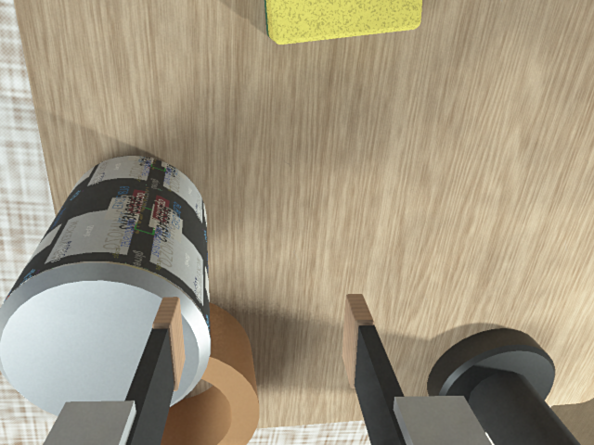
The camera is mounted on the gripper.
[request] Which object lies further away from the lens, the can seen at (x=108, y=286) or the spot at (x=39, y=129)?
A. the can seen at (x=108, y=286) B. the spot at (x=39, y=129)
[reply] B. the spot at (x=39, y=129)
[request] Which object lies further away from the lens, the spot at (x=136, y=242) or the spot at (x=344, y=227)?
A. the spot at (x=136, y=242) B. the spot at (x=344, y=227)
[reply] B. the spot at (x=344, y=227)
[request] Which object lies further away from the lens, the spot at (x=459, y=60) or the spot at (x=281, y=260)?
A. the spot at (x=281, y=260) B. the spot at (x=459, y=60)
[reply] A. the spot at (x=281, y=260)
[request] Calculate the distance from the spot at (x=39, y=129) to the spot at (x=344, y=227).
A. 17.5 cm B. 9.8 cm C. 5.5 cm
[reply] A. 17.5 cm
